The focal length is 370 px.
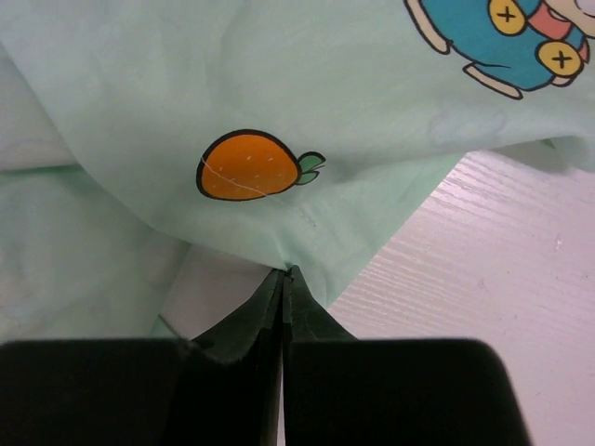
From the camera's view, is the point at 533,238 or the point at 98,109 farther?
the point at 533,238

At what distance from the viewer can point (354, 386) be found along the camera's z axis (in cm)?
3.1

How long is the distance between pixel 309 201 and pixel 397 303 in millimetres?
60

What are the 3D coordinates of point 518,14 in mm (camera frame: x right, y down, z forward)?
(80, -77, 132)

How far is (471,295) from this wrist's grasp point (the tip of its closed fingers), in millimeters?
82

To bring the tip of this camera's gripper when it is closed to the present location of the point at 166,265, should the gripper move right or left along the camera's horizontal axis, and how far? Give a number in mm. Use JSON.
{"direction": "left", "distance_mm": 47}

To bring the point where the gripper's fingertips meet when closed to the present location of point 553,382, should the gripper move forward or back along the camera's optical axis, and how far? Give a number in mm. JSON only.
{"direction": "forward", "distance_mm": 19}

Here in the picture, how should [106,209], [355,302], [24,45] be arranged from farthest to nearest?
[355,302] > [106,209] > [24,45]

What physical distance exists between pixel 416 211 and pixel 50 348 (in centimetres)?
13.8

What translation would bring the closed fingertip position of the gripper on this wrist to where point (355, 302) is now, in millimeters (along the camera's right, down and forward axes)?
(29, 13, 6)

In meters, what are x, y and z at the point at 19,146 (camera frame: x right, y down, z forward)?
(-0.089, -0.025, 0.115)

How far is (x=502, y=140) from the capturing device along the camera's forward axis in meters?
0.134

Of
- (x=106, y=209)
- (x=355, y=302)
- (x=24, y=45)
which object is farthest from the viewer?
(x=355, y=302)

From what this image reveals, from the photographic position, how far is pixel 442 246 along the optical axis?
15.5cm

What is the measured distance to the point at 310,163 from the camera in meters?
0.129

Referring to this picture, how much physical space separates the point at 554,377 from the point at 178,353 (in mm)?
196

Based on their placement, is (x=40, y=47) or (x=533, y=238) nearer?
(x=40, y=47)

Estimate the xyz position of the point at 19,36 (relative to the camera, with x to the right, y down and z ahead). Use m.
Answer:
(-0.086, -0.058, 0.112)

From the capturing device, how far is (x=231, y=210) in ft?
0.433

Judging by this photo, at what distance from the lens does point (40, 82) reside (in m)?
0.113

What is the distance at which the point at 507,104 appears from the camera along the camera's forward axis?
0.131m

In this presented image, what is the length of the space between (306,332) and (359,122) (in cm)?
7.7

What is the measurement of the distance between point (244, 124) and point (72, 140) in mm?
55

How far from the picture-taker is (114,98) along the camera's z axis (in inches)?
4.50

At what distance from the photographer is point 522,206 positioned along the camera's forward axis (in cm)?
15.6

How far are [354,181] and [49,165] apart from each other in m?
0.107
